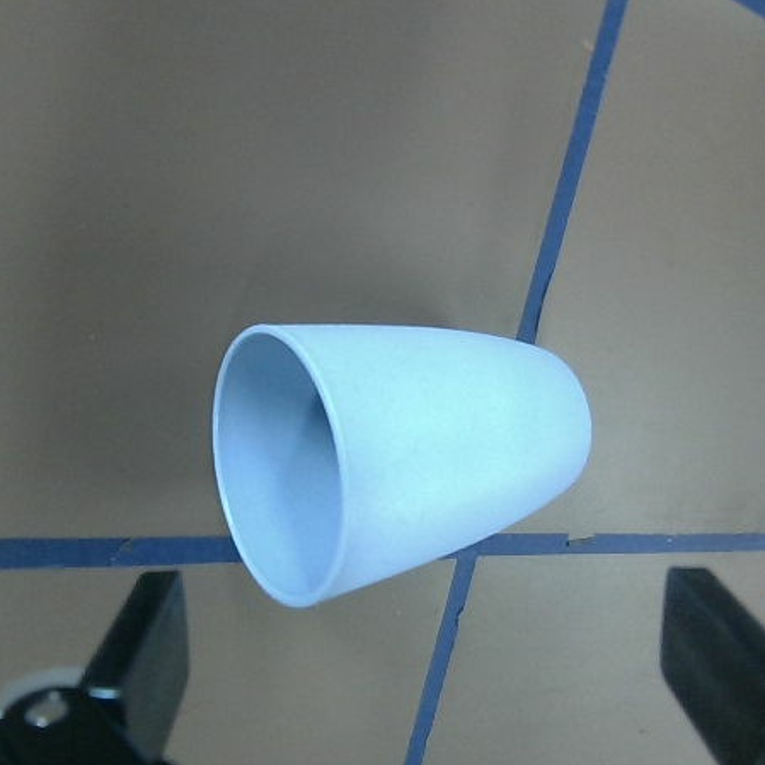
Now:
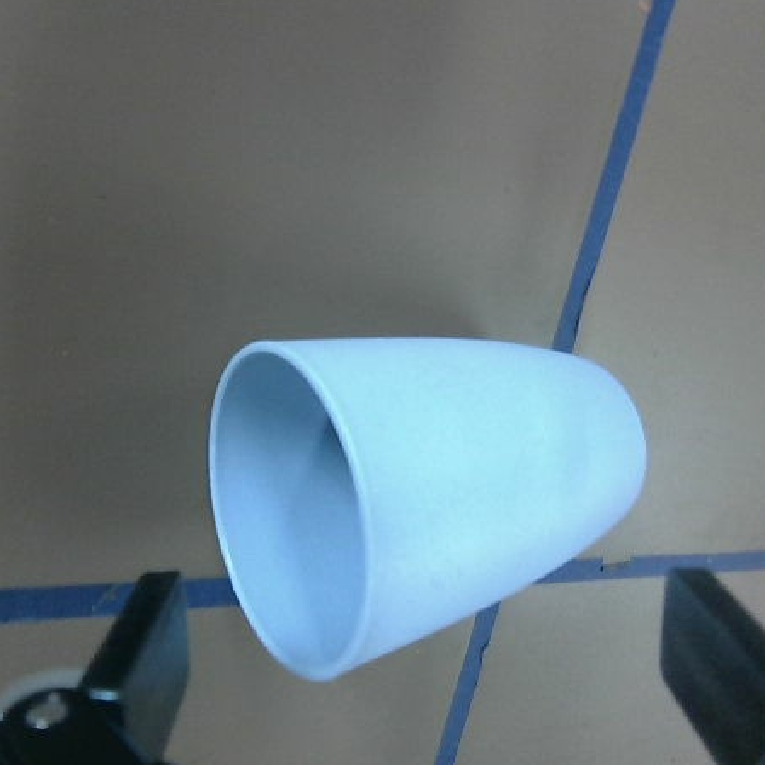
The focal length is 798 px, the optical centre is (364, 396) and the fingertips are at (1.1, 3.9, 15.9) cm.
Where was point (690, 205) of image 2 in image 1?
[638, 218]
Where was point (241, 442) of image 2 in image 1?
[241, 412]
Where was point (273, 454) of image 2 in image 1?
[268, 424]
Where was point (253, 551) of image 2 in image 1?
[250, 507]
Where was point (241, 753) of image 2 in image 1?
[239, 700]
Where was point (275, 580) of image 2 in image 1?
[268, 532]
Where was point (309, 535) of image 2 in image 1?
[299, 494]
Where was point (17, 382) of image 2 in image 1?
[50, 361]
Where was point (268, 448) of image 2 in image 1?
[264, 419]
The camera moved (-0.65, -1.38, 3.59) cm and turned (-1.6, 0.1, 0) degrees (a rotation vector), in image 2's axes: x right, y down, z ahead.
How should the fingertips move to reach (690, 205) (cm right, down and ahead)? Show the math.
In image 1: (638, 218)
Lens distortion: small
With the camera's turn undone = (638, 218) rotated by (1.6, -0.1, 0) degrees = (638, 195)
Shift in x = 638 - 690 = -52 px
Pixels from centre = 638 - 364 = 274 px
Depth = (focal length × move right - pixels from centre × move ahead) / shift = (798 × (-0.65) - 274 × 3.59) / (-52) = (-518.7 - 983.66) / (-52) = -1502.36 / (-52) = 28.9 cm
Right of the camera = (x - centre x) × depth / focal length = (690 - 364) × 28.9 / 798 = 11.8 cm
Down from the camera = (y - centre y) × depth / focal length = (205 - 396) × 28.9 / 798 = -6.9 cm
From the fingertips = (right, down, depth) - fingertips = (11.8, -6.9, 28.9) - (1.1, 3.9, 15.9) = (10.7, -10.8, 13.0) cm
Would closing now pinch that exact spot? no
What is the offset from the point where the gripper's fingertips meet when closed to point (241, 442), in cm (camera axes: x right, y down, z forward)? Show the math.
In image 1: (241, 412)
Lens distortion: small
With the camera's turn undone = (241, 412) rotated by (1.6, -0.1, 0) degrees = (240, 390)
Shift in y = 390 - 442 = -52 px
Pixels from centre = 390 - 396 = -6 px
Depth = (focal length × move down - pixels from centre × move ahead) / shift = (798 × (-1.38) - (-6) × 3.59) / (-52) = (-1101.24 - (-21.54)) / (-52) = -1079.7 / (-52) = 20.8 cm
Right of the camera = (x - centre x) × depth / focal length = (241 - 364) × 20.8 / 798 = -3.2 cm
Down from the camera = (y - centre y) × depth / focal length = (442 - 396) × 20.8 / 798 = 1.2 cm
From the fingertips = (right, down, depth) - fingertips = (-3.2, 1.2, 20.8) - (1.1, 3.9, 15.9) = (-4.3, -2.7, 4.9) cm
Would closing now pinch that exact spot? no
